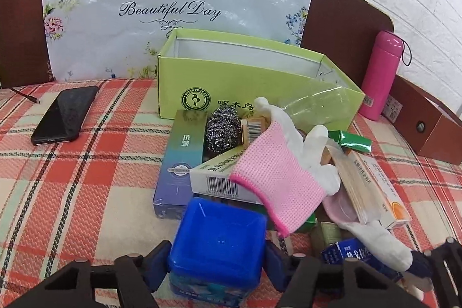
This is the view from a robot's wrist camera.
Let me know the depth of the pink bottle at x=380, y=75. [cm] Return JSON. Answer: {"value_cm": 35.3}
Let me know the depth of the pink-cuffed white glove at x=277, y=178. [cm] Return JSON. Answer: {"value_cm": 15.6}
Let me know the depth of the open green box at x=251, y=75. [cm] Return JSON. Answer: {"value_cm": 25.4}
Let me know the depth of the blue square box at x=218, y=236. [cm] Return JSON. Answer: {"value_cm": 14.0}
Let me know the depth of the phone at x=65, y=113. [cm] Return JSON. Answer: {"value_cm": 27.8}
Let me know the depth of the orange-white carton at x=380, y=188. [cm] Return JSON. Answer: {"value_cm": 24.0}
